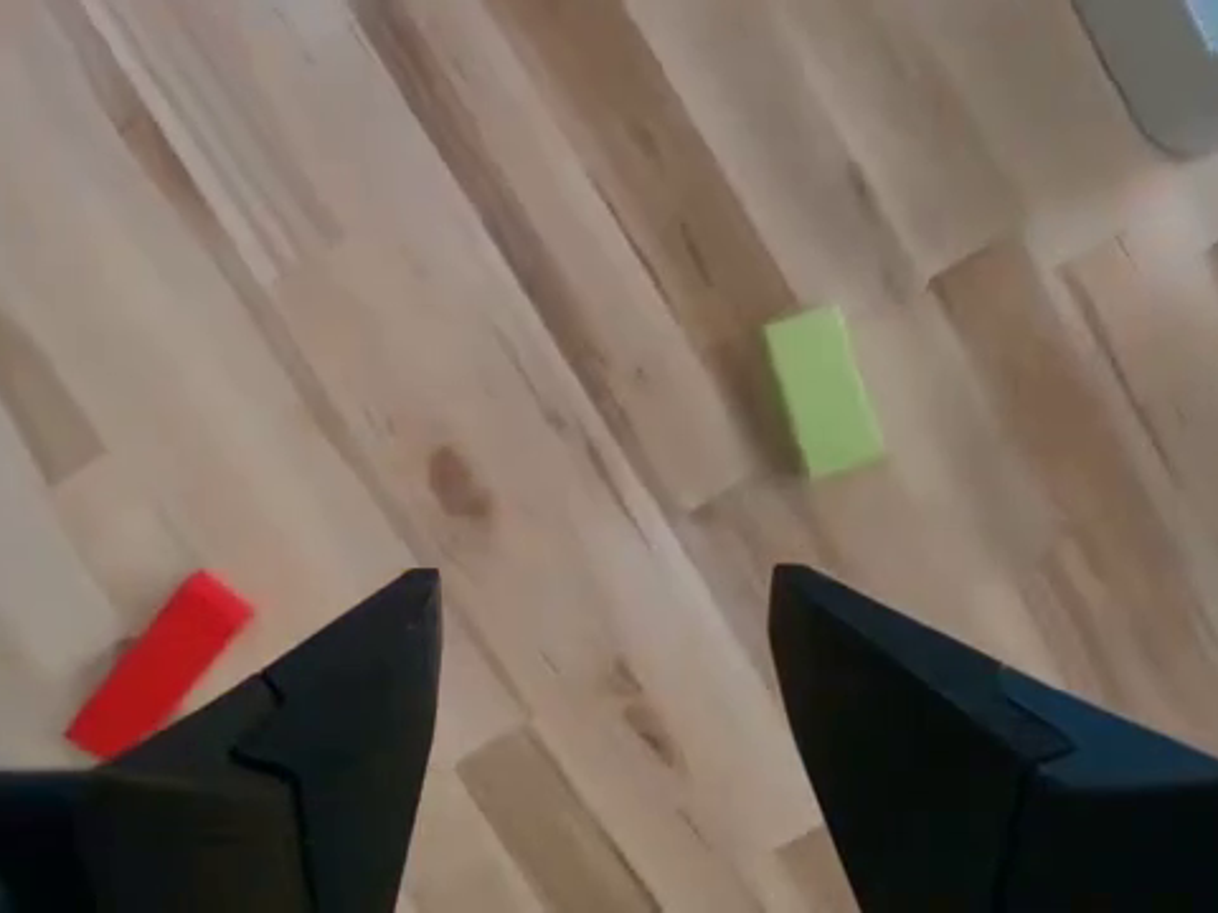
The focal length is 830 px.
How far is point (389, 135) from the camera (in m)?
0.320
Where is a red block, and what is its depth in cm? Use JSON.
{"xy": [161, 665], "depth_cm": 33.6}
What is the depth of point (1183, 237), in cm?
30.7
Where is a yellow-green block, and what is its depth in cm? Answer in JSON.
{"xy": [823, 389], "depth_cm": 30.7}
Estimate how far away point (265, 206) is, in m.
0.326
